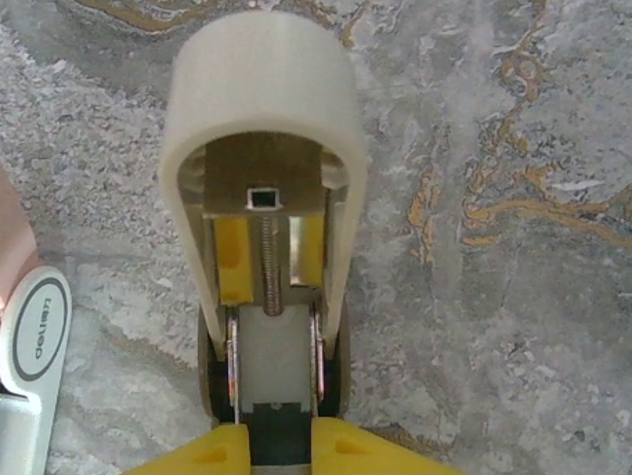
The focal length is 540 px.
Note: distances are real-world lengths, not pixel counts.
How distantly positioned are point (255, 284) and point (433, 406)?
0.184ft

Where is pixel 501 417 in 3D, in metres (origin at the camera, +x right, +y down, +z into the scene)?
(0.040, 0.039, 0.119)

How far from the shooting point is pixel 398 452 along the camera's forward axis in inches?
3.12

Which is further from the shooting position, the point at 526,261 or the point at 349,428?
the point at 526,261

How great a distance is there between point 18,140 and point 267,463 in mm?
93

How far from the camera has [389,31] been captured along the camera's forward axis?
0.13 meters

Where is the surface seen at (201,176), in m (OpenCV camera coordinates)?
(-0.013, -0.007, 0.060)

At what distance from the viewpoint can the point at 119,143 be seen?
0.12 m

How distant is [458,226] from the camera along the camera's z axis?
123 millimetres

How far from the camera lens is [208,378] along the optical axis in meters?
0.10

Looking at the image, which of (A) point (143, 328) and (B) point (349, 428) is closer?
(B) point (349, 428)

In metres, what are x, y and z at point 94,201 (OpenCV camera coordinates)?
(-0.051, -0.008, 0.122)

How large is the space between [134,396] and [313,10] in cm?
9.8

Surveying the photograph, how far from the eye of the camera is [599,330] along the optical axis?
121mm

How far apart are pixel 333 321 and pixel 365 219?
0.129 ft

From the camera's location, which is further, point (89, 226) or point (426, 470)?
point (89, 226)

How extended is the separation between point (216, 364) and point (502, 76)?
90mm

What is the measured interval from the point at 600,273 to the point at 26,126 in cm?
13.5

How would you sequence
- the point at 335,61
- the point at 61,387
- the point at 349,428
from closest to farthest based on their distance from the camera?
the point at 335,61 < the point at 349,428 < the point at 61,387

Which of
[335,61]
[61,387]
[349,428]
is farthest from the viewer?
[61,387]

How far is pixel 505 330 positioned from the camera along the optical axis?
12.1cm

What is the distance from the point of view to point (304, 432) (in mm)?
96

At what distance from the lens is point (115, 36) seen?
0.13m
